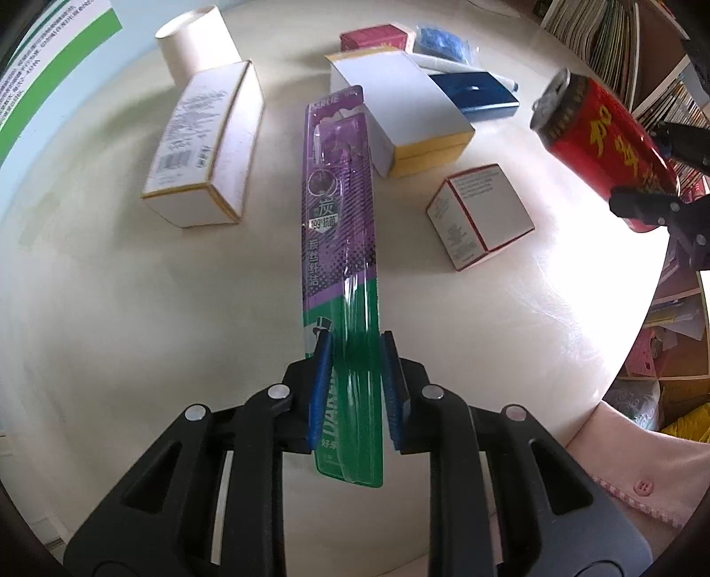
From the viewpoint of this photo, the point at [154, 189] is 10.9 cm away.
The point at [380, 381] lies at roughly 10.8 cm from the camera.
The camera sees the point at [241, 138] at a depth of 14.3 cm.
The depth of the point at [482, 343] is 14.8 cm.
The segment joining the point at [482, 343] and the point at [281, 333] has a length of 11.7 cm.
